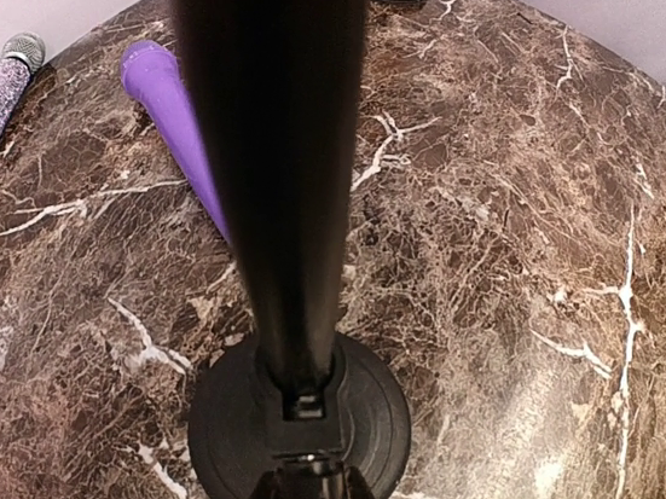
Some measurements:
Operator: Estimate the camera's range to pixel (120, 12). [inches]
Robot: Approximately 15.8 in.
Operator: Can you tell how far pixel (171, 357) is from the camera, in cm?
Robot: Approximately 21.5 cm.
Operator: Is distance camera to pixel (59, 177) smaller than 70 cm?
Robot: Yes.
